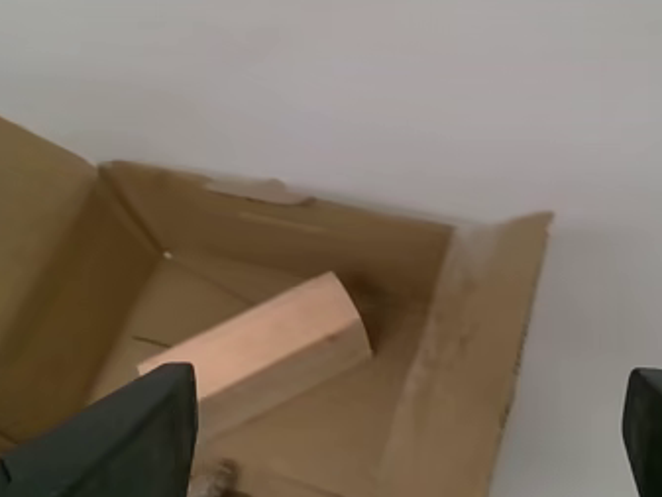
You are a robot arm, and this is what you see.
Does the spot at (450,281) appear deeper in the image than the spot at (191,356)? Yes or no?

No

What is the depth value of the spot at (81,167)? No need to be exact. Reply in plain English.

0.46 meters or so.

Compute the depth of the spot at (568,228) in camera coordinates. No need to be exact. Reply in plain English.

Looks like 0.50 meters.

